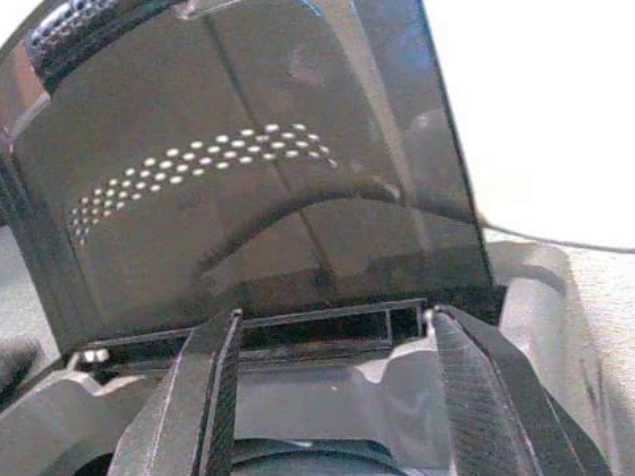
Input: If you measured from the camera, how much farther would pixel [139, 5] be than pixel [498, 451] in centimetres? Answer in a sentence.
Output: The depth of pixel [139, 5] exceeds that of pixel [498, 451] by 30.4 cm.
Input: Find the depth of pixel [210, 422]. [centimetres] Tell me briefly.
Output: The picture puts pixel [210, 422] at a depth of 7.6 cm.
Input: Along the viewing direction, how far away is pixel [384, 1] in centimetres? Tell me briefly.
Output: In camera coordinates, pixel [384, 1] has a depth of 30.7 cm.
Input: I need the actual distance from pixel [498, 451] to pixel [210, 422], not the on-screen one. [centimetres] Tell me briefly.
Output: As the crow flies, pixel [498, 451] to pixel [210, 422] is 4.2 cm.
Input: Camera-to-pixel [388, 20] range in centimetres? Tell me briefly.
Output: From the lens, pixel [388, 20] is about 30.9 cm away.
